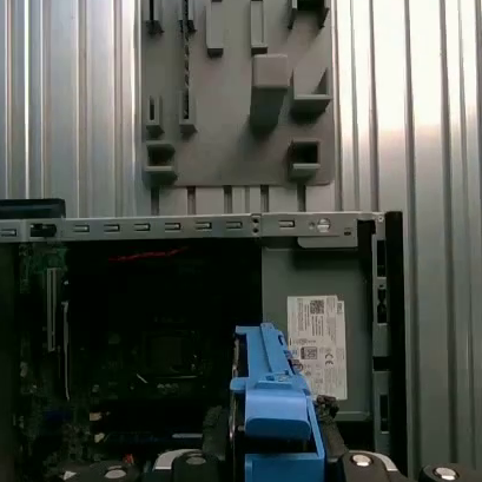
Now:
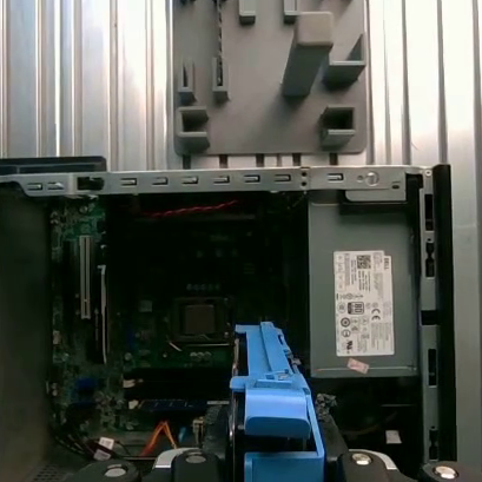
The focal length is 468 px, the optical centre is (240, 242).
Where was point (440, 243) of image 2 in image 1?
[391, 289]
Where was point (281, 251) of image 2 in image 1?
[247, 284]
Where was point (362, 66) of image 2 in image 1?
[328, 99]
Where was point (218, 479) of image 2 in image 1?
on the gripper
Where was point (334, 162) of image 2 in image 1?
[301, 194]
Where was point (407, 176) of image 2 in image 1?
[358, 222]
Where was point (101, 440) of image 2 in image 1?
[66, 473]
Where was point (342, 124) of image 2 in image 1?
[307, 158]
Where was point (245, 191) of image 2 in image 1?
[197, 238]
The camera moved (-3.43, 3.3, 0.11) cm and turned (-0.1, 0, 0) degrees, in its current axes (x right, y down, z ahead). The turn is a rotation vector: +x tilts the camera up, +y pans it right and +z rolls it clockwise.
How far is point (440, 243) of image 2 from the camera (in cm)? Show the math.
Same point in image 1: (391, 289)
Lens distortion: small
Corrected for the turn = (391, 289) rotated by (0.1, 0, 0) degrees = (391, 288)
Shift in x = 391 − 440 = -49 px
Pixels from centre = 391 − 240 = 151 px
Depth = (focal length × move right − pixels from centre × move ahead) / shift = (468 × (-3.43) − 151 × 0.11) / (-49) = (-1605.24 − 16.61) / (-49) = -1621.85 / (-49) = 33.1 cm
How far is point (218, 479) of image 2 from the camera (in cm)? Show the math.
Same point in image 1: it moves with the camera, so can't triangulate
Estimated depth ≈ 10.2 cm
